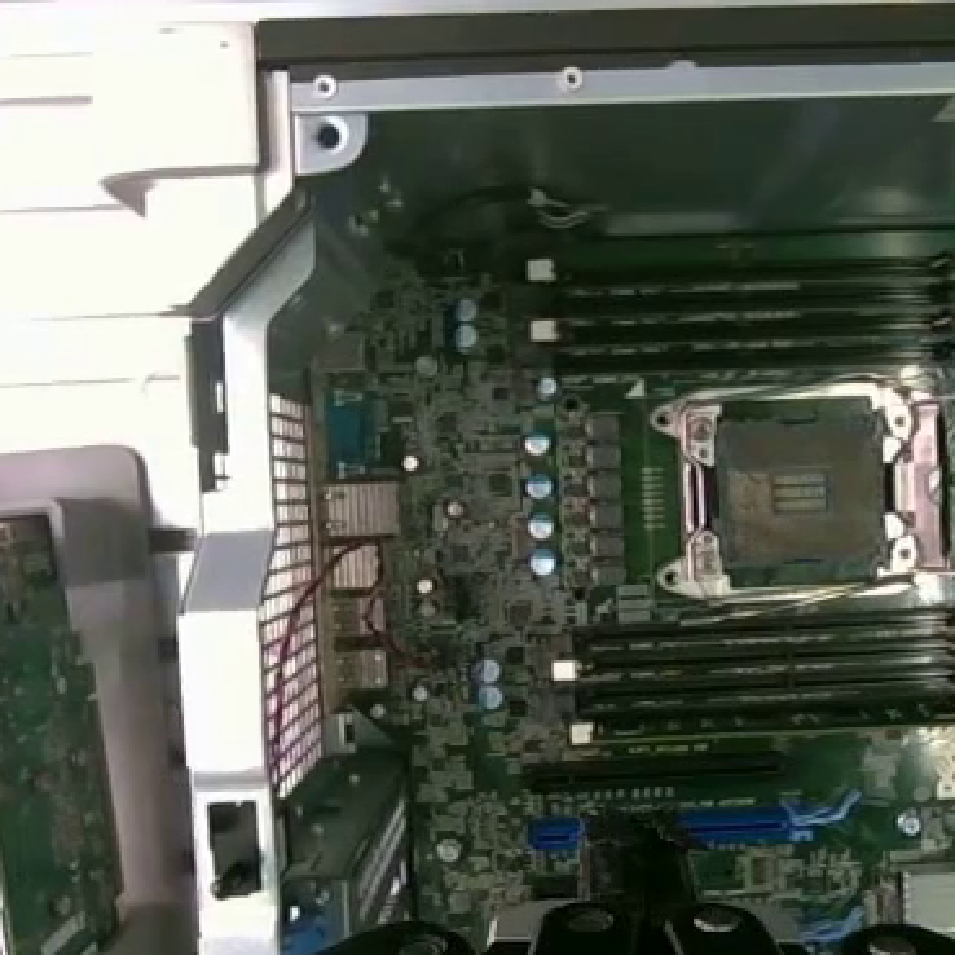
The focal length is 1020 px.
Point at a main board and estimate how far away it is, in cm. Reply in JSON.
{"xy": [777, 544], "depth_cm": 35.9}
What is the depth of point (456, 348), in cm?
35.4
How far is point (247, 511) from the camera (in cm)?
22.1
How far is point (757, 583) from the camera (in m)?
0.360
